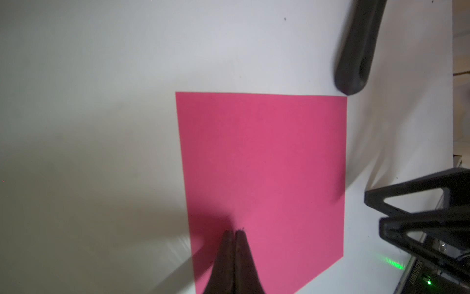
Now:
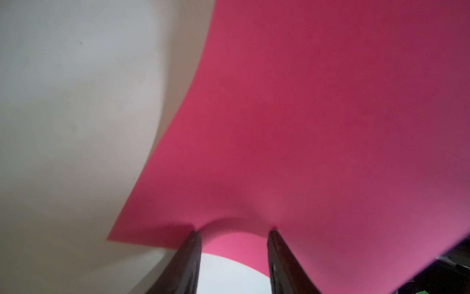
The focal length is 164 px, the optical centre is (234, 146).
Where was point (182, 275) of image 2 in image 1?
on the gripper
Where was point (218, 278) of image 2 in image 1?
out of view
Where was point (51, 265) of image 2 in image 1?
out of view
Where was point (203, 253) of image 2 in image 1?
out of view
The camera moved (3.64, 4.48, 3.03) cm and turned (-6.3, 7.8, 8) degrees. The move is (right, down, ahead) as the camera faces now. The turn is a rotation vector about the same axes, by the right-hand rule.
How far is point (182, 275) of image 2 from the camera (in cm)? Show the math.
Same point in image 1: it moves with the camera, so can't triangulate
Depth by eye ≈ 6.5 cm
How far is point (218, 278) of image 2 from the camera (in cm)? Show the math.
Same point in image 1: out of view, so can't triangulate
Depth by eye ≈ 11.2 cm
